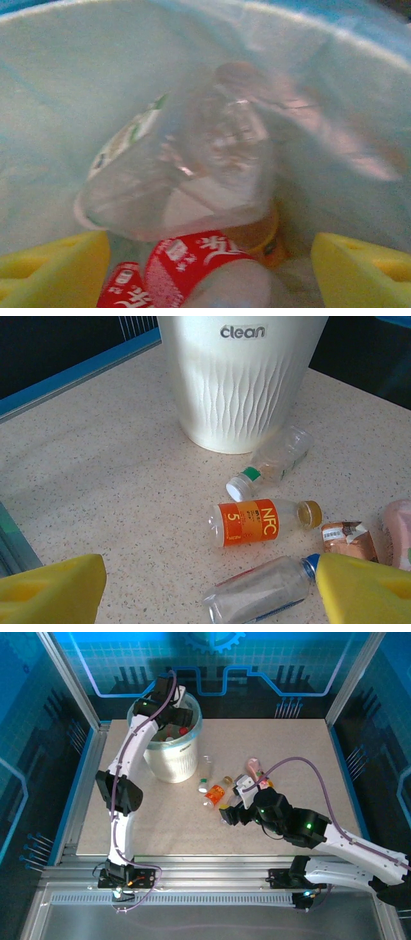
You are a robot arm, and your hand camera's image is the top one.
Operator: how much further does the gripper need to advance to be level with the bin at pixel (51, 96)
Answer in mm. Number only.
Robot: 45
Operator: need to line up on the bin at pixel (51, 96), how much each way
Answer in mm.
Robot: left 73, up 44
